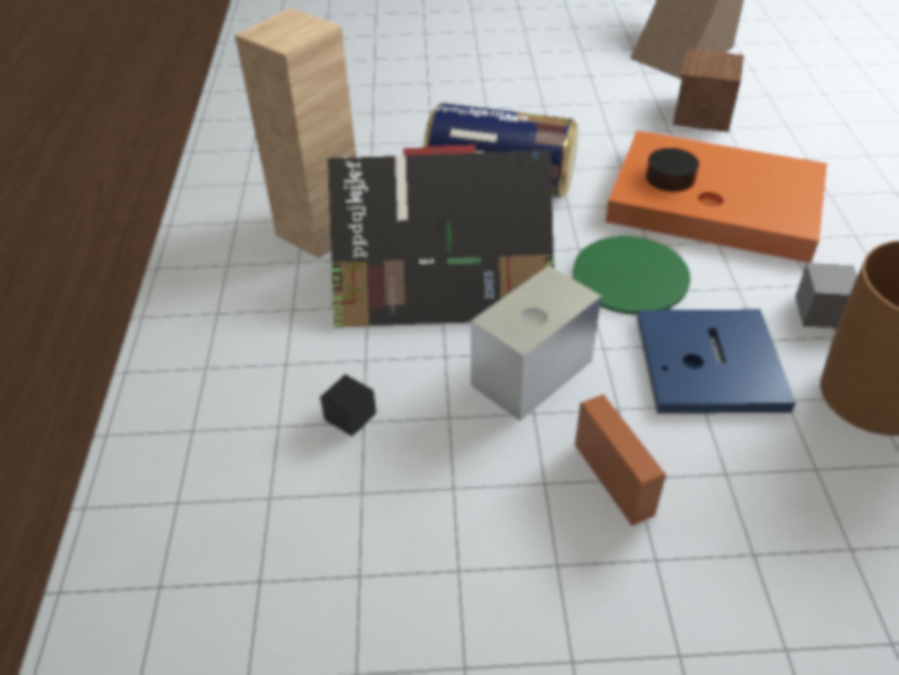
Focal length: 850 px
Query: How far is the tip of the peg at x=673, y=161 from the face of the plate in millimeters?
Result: 16
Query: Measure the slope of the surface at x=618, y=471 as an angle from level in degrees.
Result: 89
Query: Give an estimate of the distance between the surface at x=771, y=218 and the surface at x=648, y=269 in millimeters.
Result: 108
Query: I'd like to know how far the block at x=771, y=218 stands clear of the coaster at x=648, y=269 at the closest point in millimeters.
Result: 15
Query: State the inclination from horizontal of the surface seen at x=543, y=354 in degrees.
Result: 89
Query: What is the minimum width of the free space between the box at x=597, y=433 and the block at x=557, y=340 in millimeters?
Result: 38
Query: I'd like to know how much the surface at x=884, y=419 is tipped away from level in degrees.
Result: 86
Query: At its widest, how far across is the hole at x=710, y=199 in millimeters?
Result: 21
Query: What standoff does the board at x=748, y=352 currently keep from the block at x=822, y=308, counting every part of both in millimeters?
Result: 30
